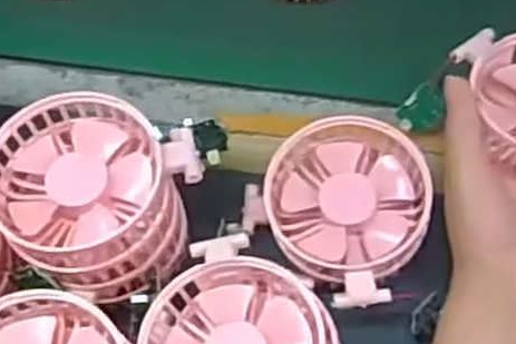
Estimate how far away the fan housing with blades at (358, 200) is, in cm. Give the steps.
Edge pixels: (345, 115), (345, 309)
True size ≈ 10.9 cm
Size in pixels = 309 - 115 = 194 px
Focal length ≈ 860 px
Depth = focal length · true size / size in pixels = 860 · 10.9 / 194 = 48.3 cm
